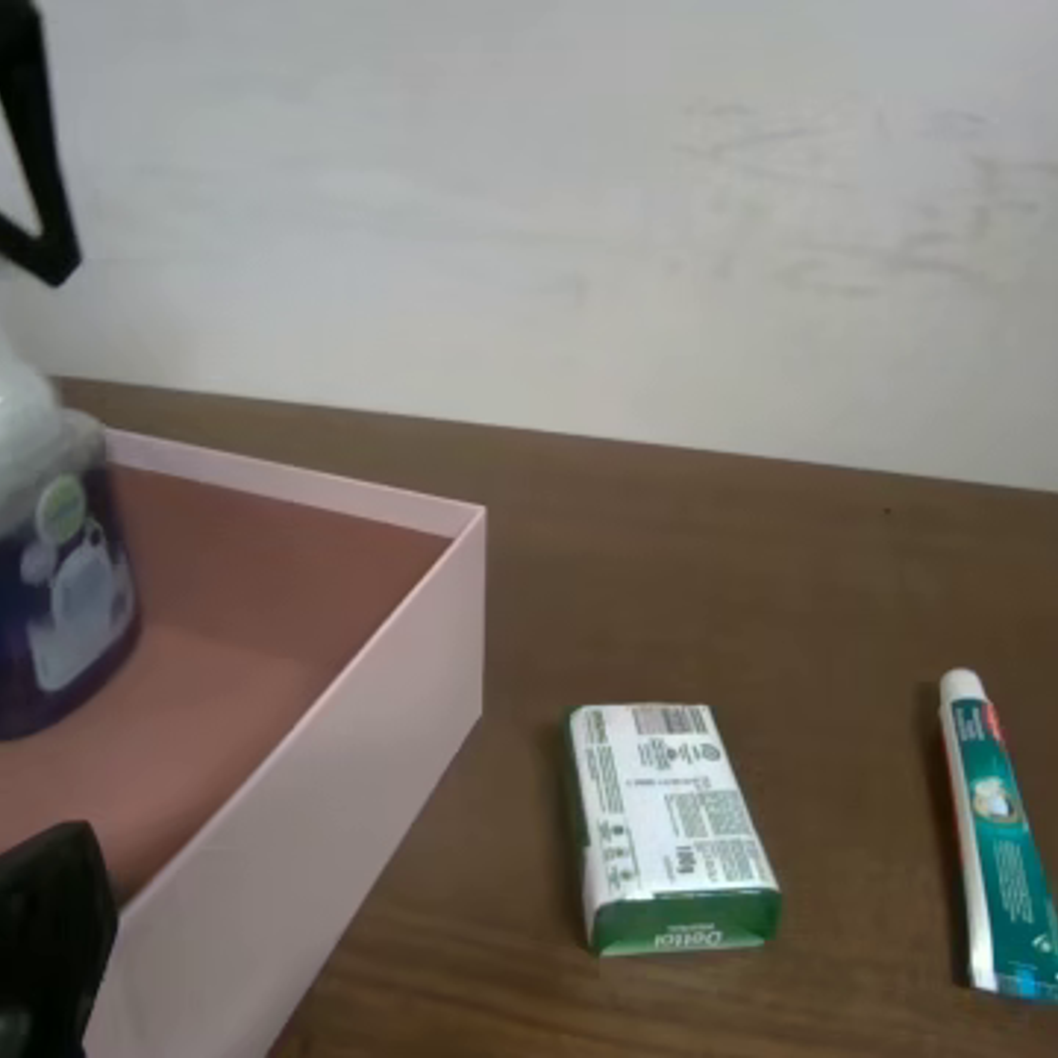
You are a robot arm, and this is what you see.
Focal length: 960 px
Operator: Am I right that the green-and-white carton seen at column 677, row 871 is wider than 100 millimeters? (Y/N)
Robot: N
